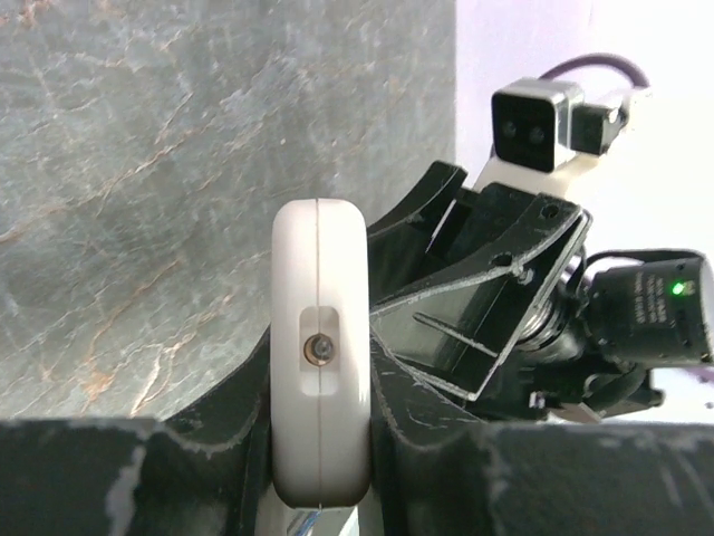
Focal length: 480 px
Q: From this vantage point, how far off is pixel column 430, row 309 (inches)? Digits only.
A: 8.3
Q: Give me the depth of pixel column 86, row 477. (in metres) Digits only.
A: 0.032
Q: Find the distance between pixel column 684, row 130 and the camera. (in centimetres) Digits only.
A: 63.9
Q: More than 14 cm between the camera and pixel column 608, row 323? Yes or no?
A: yes
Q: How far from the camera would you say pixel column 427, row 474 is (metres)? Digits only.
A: 0.049
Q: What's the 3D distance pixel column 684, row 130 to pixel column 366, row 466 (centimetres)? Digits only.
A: 72.7
